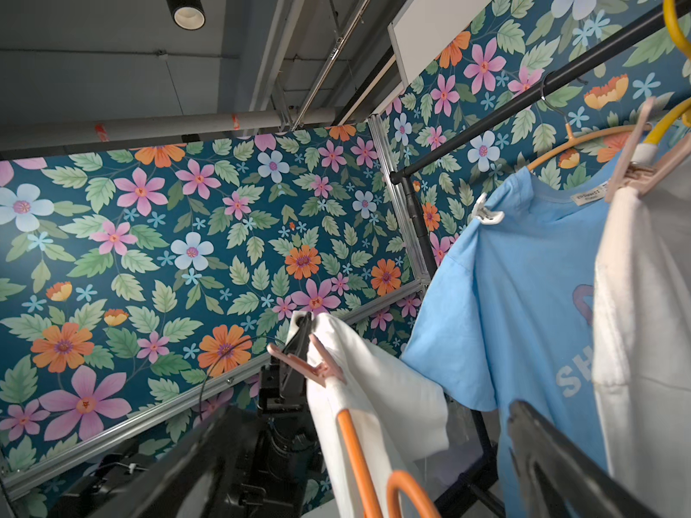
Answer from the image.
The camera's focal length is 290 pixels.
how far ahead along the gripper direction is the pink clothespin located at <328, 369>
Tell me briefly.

Something like 12.2cm.

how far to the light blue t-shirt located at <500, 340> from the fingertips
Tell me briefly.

28.6cm in a straight line.

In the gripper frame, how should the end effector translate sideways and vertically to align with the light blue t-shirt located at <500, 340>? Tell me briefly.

Move 15.2cm right and 14.5cm down.

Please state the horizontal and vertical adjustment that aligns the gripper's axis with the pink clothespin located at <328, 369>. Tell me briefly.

It's 3.5cm left and 11.2cm down in the gripper's frame.

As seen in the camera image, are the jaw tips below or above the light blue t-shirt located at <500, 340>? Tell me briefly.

In the camera image, the jaw tips are below the light blue t-shirt located at <500, 340>.

